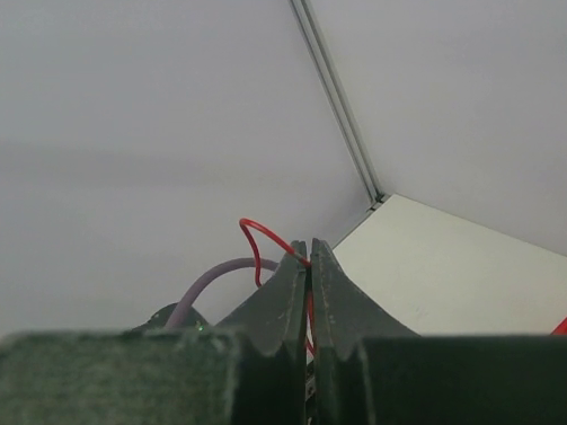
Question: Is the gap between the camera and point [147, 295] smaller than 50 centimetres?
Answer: no

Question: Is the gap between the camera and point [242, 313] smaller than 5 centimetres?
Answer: no

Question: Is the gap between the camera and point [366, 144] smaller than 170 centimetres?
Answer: yes

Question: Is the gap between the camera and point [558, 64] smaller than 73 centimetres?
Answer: yes

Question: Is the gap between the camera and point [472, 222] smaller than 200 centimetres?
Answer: yes

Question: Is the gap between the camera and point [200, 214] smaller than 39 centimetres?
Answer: no

